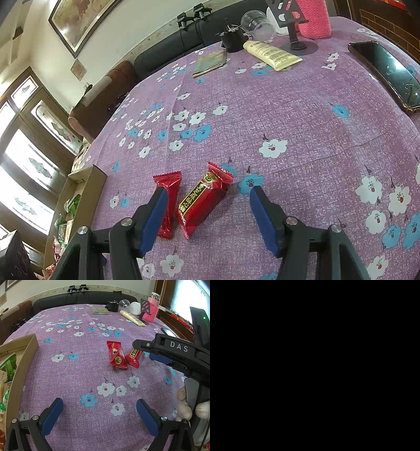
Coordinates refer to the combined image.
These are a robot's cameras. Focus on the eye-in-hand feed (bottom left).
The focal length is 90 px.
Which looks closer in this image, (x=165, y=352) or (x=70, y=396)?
(x=165, y=352)

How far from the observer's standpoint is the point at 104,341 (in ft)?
0.67

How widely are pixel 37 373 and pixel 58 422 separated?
0.10 meters

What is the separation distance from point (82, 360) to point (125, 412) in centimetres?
11.3

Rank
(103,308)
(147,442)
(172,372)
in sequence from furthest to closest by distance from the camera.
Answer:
(103,308) → (172,372) → (147,442)

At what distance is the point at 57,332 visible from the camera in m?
0.22

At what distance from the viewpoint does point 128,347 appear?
20.4cm

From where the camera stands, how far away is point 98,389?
0.411 ft

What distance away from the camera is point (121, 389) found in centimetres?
13.0

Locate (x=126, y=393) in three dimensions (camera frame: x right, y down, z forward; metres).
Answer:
(0.033, 0.041, 0.126)

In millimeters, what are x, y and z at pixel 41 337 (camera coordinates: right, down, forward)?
(-182, -87, 200)

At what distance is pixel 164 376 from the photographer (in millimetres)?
160

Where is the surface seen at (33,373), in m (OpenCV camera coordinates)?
(-0.133, 0.011, 0.124)

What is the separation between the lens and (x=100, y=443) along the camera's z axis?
0.246ft

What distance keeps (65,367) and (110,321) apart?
0.807ft

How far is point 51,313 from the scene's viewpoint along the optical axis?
36.3cm

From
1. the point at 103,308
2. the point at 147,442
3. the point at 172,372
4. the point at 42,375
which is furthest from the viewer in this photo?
the point at 103,308

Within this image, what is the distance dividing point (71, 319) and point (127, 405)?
33.0cm

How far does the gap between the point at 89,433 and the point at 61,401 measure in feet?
0.18

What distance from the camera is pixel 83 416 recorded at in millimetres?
96

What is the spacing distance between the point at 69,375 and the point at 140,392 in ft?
0.40

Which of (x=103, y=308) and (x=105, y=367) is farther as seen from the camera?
(x=103, y=308)

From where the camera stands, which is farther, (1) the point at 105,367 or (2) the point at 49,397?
(1) the point at 105,367
